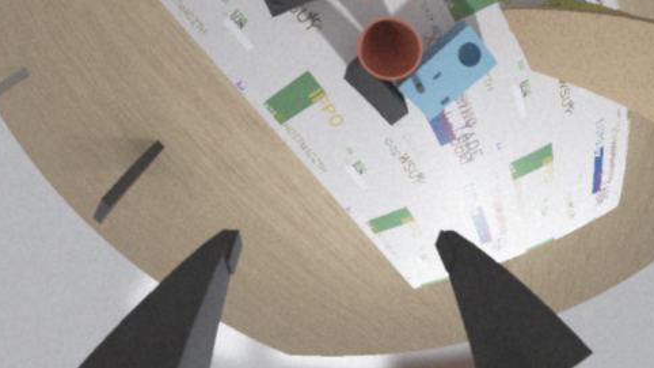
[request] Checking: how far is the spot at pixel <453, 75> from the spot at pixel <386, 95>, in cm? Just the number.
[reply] 9.3
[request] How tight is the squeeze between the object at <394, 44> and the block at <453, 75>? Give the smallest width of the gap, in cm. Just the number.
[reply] 3.0
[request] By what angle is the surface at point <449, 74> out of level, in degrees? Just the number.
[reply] 0
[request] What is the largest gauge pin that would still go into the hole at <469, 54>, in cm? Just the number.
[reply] 3.2
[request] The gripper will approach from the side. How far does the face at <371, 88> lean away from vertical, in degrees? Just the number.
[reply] 90
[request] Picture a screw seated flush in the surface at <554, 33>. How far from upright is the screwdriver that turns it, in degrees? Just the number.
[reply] 75
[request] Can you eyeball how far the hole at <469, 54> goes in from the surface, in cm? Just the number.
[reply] 2.4
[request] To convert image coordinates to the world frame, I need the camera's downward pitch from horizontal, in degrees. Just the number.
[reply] 48
